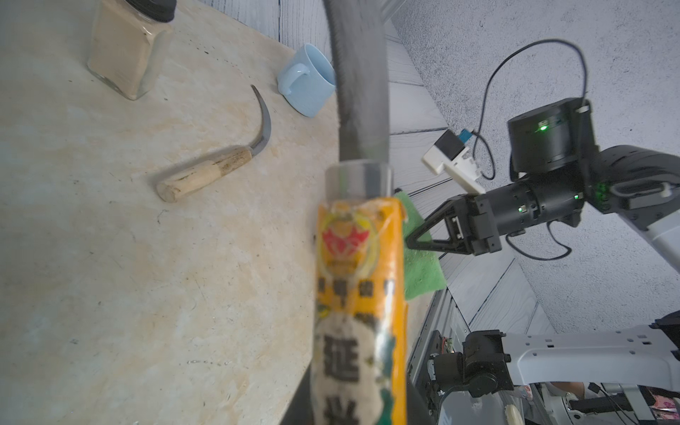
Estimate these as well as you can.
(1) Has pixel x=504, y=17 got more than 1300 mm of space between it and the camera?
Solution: Nope.
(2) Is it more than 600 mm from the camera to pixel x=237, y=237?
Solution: Nope.
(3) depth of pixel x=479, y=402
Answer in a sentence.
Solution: As far as I can tell, pixel x=479, y=402 is 606 mm from the camera.
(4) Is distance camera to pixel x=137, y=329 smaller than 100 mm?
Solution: Nope.
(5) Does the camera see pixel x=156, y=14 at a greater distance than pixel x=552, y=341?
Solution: Nope.
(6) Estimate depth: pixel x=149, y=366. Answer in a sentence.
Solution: Pixel x=149, y=366 has a depth from the camera of 185 mm.
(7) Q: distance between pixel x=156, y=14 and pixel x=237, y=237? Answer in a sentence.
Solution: The estimated distance from pixel x=237, y=237 to pixel x=156, y=14 is 201 mm.
